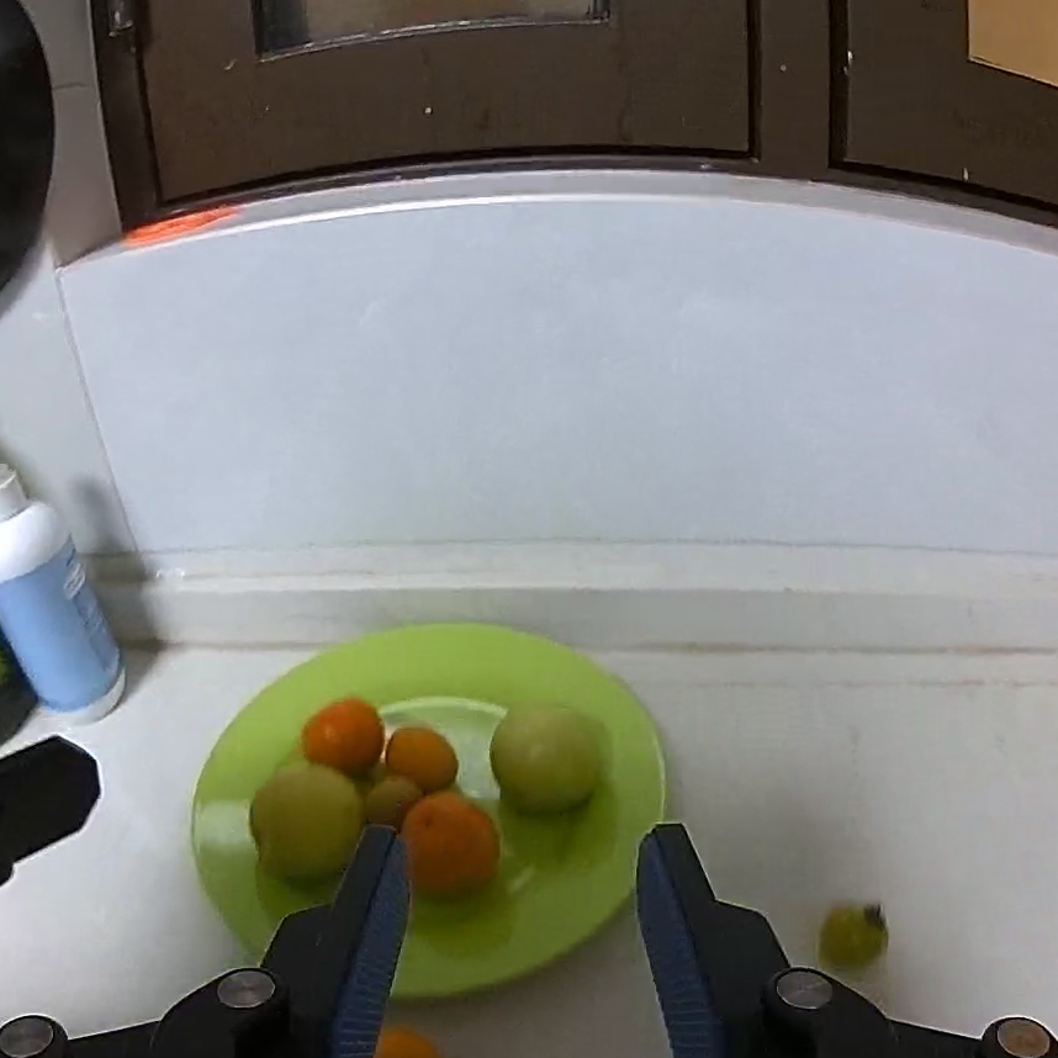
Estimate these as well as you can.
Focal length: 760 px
The green tomato near [543, 747] is roughly 5 centimetres across.
The z-distance from the camera to the green plate near [446, 675] is 40 centimetres.
